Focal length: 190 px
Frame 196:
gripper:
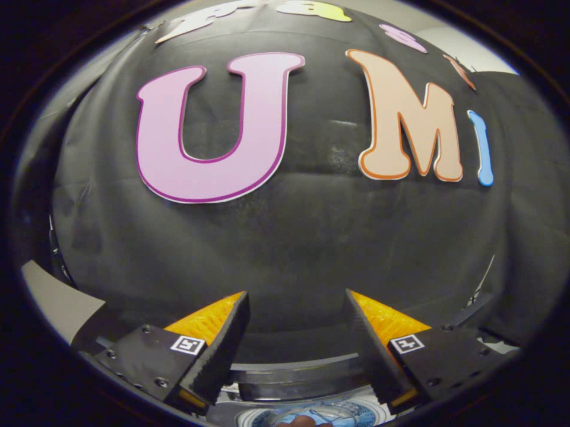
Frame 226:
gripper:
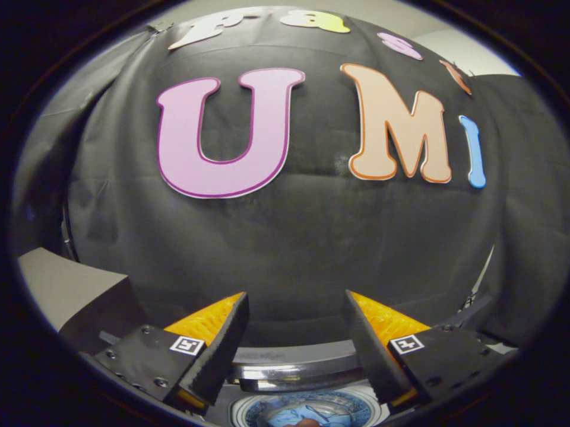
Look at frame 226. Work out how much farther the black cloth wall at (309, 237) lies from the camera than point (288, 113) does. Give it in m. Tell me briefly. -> Something like 0.072 m.
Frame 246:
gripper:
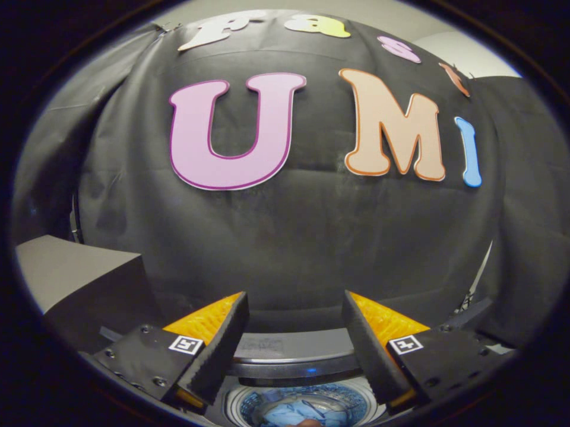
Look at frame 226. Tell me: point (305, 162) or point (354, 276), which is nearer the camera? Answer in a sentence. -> Point (305, 162) sits closer.
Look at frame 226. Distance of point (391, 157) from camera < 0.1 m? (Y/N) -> N
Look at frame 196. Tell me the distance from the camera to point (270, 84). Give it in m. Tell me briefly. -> 0.207 m from the camera.
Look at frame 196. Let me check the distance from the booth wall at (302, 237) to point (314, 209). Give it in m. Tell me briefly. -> Somewhere around 0.052 m.
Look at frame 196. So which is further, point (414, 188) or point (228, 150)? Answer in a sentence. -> Point (414, 188) is the more distant one.
